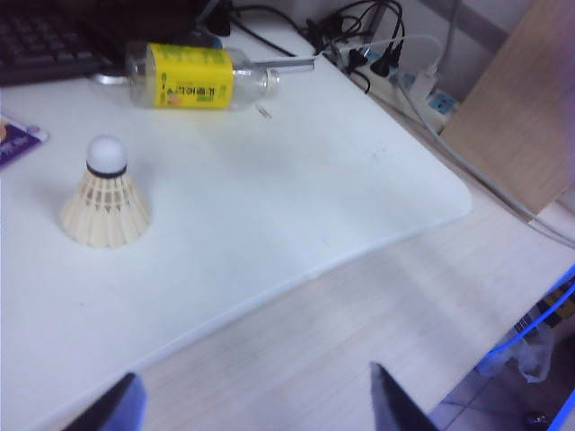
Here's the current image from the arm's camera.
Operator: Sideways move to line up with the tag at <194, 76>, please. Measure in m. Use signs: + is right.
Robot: -0.101
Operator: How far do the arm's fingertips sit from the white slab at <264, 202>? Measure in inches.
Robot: 12.6
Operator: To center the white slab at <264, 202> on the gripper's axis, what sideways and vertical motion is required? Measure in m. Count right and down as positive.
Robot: (-0.024, 0.107)
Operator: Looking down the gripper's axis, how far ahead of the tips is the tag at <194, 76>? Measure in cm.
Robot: 38.5
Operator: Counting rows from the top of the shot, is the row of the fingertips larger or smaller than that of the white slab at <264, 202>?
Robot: larger
